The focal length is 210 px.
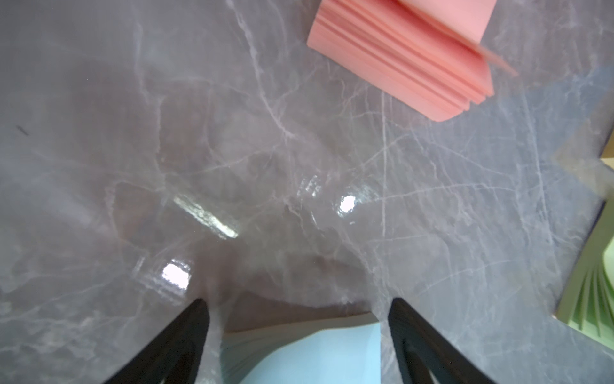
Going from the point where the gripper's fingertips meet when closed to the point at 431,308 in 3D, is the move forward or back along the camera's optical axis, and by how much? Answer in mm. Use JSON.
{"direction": "forward", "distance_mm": 23}

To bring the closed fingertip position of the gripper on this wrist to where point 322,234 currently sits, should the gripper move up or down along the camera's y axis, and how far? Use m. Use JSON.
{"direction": "up", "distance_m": 0.029}

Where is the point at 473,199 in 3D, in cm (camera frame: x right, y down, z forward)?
(9.5, 0.6, 11.7)

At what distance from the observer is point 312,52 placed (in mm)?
100

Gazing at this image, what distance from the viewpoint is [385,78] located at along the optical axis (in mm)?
100

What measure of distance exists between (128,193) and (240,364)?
85 mm

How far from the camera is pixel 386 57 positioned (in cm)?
9.0

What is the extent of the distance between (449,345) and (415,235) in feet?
0.17

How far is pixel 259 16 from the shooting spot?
9.5cm

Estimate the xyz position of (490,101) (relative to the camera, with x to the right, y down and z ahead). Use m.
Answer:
(0.102, -0.044, 0.115)

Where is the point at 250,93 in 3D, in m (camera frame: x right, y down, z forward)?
(-0.022, -0.040, 0.097)

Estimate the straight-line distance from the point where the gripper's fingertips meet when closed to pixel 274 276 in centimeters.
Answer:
1.9

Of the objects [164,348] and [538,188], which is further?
[538,188]

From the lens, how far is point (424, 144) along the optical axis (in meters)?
0.11

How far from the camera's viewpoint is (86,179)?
9.0cm

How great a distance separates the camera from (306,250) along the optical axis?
0.10m

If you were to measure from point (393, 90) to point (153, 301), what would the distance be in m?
0.14

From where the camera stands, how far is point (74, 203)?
90 millimetres

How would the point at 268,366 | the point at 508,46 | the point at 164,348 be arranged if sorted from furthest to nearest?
1. the point at 508,46
2. the point at 268,366
3. the point at 164,348

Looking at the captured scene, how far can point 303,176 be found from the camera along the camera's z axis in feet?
0.34

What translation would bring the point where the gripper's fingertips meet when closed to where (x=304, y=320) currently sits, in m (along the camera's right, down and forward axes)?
(0.002, 0.012, 0.012)

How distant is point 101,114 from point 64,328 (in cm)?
8.8

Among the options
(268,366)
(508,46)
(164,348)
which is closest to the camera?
(164,348)

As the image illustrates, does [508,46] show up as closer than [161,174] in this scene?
No

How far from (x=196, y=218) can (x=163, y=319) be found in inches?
1.82

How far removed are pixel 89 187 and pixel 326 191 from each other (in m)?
0.10
